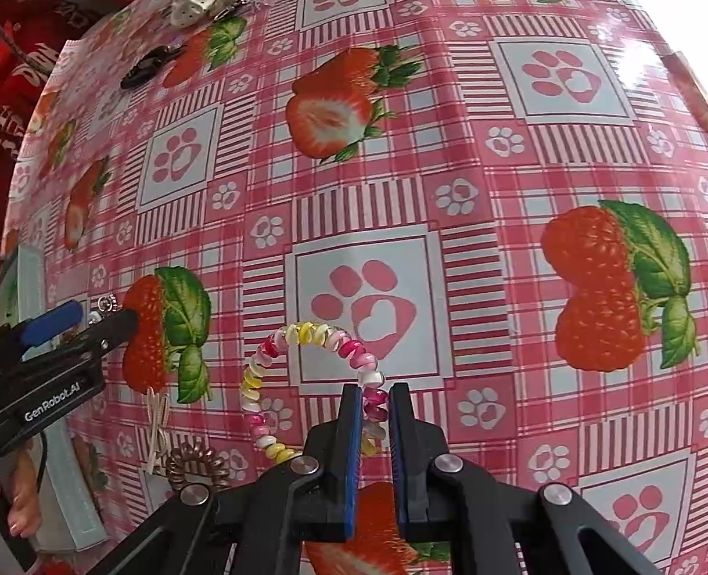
Prompt: how far between point (232, 173) and point (187, 266)
[inches]
Response: 2.4 in

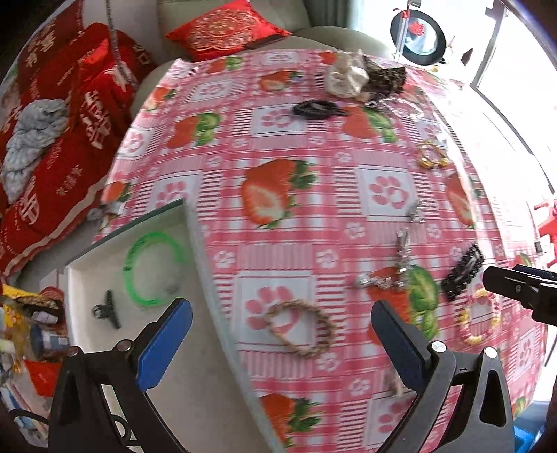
Prompt: how far between point (463, 266) and point (429, 220)
[inches]
Response: 2.6 in

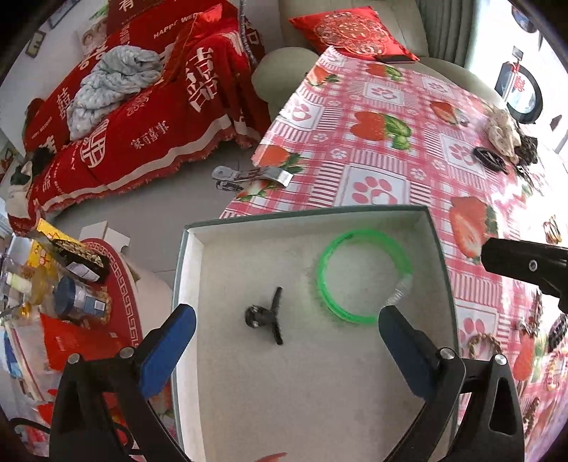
Prompt: how far between point (147, 127) and point (173, 238)
[inches]
Response: 20.3 in

